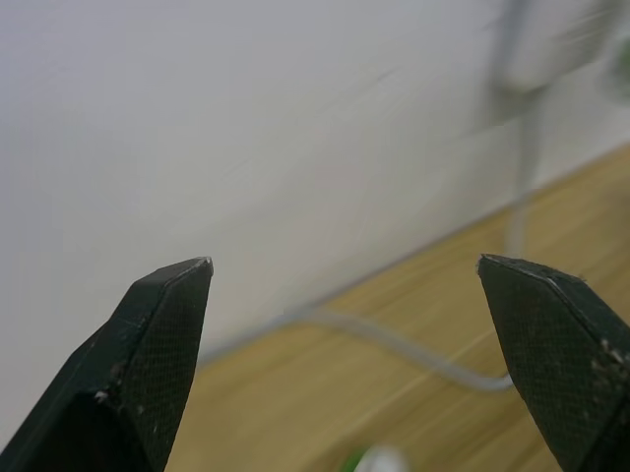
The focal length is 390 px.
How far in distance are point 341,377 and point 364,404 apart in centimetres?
2.7

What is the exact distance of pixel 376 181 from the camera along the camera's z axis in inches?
10.72

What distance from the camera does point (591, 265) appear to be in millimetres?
363

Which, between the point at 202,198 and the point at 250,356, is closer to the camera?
the point at 202,198

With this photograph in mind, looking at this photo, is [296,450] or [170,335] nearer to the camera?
[170,335]

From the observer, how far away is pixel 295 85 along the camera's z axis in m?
0.197

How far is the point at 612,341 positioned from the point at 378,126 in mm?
200

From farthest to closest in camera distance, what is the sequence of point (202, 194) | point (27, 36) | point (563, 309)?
point (202, 194), point (27, 36), point (563, 309)

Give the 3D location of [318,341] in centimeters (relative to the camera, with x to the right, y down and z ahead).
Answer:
(0.4, 8.9, 32.2)

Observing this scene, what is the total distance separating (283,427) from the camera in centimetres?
27.5

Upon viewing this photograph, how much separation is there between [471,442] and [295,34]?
274mm

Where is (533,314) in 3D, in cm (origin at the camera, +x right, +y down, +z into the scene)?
(4.4, 1.6, 7.7)

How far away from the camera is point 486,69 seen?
259mm

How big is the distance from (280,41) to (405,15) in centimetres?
7.3

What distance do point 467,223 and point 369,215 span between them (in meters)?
0.135

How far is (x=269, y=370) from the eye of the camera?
0.307 metres

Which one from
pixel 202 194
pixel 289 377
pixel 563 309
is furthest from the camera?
pixel 289 377

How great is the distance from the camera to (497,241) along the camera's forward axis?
0.385m

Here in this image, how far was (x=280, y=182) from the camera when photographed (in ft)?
0.753

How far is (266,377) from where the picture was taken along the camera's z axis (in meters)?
0.303

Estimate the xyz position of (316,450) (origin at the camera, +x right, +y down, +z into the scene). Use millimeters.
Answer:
(2, 148, 263)

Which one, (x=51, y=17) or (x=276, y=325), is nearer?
(x=51, y=17)

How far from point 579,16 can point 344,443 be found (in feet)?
1.001
